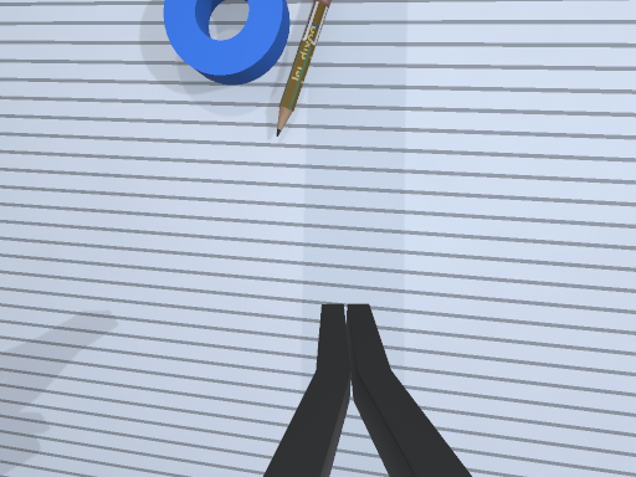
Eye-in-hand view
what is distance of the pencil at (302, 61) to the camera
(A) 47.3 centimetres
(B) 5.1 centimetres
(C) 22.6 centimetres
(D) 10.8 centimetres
(C) 22.6 centimetres
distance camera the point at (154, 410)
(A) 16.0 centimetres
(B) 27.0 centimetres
(B) 27.0 centimetres
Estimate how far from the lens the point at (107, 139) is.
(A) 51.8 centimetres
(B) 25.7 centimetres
(B) 25.7 centimetres
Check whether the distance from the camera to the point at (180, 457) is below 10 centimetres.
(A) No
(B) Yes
(A) No
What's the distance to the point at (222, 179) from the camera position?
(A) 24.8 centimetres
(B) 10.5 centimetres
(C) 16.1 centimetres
(A) 24.8 centimetres
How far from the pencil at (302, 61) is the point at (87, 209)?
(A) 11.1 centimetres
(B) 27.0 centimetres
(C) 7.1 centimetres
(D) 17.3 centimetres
(D) 17.3 centimetres
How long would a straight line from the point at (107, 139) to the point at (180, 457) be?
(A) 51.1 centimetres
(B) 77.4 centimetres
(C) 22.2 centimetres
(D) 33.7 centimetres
(C) 22.2 centimetres
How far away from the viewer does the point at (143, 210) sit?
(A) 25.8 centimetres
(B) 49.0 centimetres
(A) 25.8 centimetres
